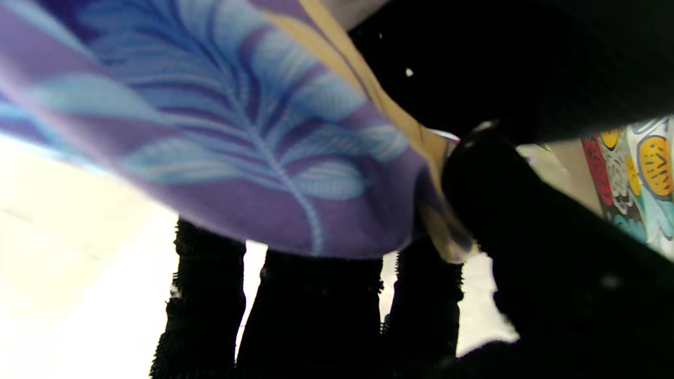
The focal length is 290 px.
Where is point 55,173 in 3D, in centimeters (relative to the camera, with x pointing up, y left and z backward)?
(3.4, 48.7, -50.3)

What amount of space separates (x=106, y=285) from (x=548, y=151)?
1125 mm

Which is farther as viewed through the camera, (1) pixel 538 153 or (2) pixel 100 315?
(1) pixel 538 153

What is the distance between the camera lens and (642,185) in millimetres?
880

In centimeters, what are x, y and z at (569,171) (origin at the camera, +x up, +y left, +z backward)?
(6.1, -69.7, -83.0)

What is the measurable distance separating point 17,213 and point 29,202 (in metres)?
0.03

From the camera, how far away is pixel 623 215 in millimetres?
860

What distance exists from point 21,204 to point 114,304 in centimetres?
23.7

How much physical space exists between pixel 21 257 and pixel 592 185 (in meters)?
1.37

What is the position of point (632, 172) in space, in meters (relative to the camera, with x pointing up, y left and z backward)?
(0.060, -0.936, -0.874)

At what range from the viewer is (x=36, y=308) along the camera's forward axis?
1.649ft

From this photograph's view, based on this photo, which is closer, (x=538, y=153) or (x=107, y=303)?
(x=107, y=303)

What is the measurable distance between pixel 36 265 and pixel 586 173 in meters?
1.33

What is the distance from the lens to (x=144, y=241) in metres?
0.54

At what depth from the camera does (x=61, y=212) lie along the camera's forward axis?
0.51 m

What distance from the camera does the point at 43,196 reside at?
500mm

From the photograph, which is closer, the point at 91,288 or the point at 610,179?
the point at 91,288

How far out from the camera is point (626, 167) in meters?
0.87

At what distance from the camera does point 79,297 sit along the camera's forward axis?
51.8 cm

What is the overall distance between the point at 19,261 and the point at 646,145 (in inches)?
63.71

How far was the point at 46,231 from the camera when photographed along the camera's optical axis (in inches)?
19.72
